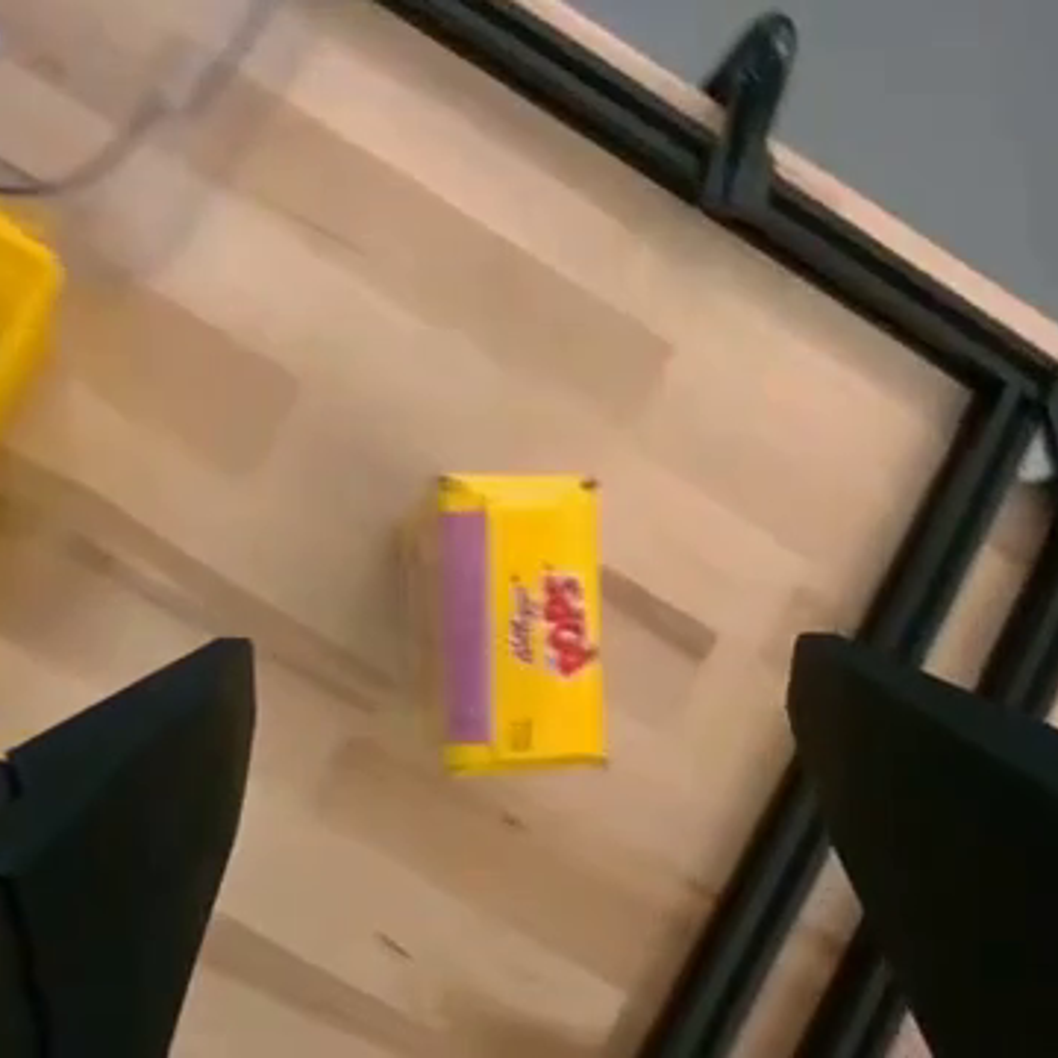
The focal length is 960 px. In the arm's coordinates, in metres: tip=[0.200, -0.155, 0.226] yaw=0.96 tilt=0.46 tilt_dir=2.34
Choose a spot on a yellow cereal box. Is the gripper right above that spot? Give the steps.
Yellow cereal box: pixel (509, 542)
Where the gripper would land: (450, 653)
Gap right in the image ≈ 0.013 m
Gap up in the image ≈ 0.026 m
Image right, in the arm's axes = (cos(yaw), sin(yaw)) = (cos(0.96), sin(0.96)) = (0.574, 0.819)
Image up, in the arm's axes = (-sin(yaw), cos(yaw)) = (-0.819, 0.574)
Move = gap right · image right + gap up · image up = 0.013 · (0.574, 0.819) + 0.026 · (-0.819, 0.574) = (-0.014, 0.026) m
Target = tip + move = (0.200, -0.155) + (-0.014, 0.026) = (0.186, -0.129) m
Distance to move = √((-0.014)² + 0.026²) = 0.030 m
Lined up (within 0.02 m)? 0.030 ≥ 0.02, so no
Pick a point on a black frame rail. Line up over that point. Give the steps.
Black frame rail: pixel (1038, 398)
Where the gripper would land: (450, 653)
Gap right in the image ≈ 0.238 m
Gap up in the image ≈ 0.093 m
Image right, in the arm's axes = (cos(yaw), sin(yaw)) = (cos(0.96), sin(0.96)) = (0.574, 0.819)
Image up, in the arm's axes = (-sin(yaw), cos(yaw)) = (-0.819, 0.574)
Move = gap right · image right + gap up · image up = 0.238 · (0.574, 0.819) + 0.093 · (-0.819, 0.574) = (0.060, 0.248) m
Target = tip + move = (0.200, -0.155) + (0.060, 0.248) = (0.260, 0.093) m
Distance to move = √(0.060² + 0.248²) = 0.255 m
Lined up already (within 0.02 m)? 0.255 ≥ 0.02, so no
